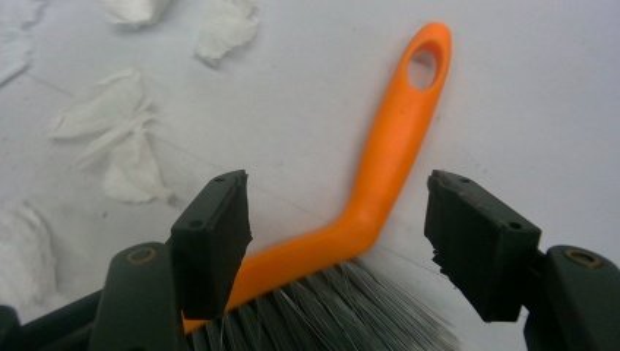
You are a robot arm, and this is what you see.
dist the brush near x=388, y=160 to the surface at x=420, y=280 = 0.060m
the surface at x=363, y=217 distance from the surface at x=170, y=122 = 0.109m
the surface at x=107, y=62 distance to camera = 0.168m
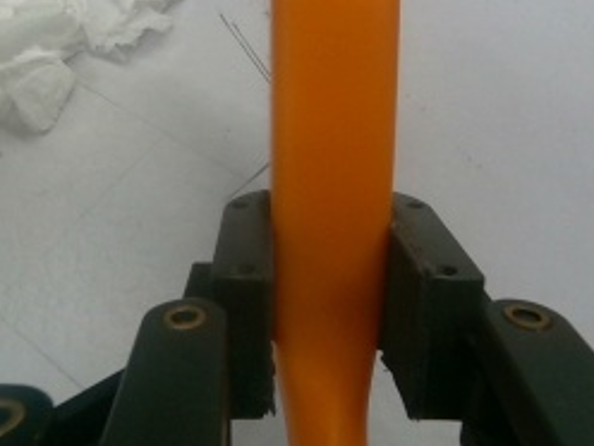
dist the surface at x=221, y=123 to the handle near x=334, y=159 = 0.136m
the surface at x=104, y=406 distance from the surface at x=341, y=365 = 0.044m
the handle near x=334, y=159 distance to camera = 0.088m
